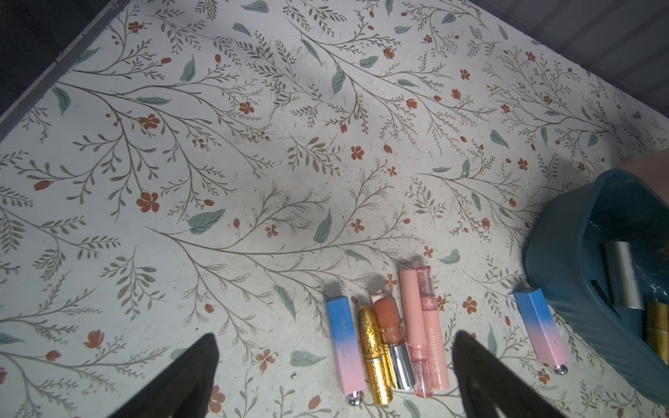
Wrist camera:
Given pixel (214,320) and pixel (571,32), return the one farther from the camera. Pixel (571,32).
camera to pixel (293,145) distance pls 0.256 m.
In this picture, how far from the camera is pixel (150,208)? 0.210 m.
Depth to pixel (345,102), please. 0.284 m.
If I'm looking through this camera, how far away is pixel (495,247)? 0.281 m.
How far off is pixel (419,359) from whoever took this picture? 0.217 m.
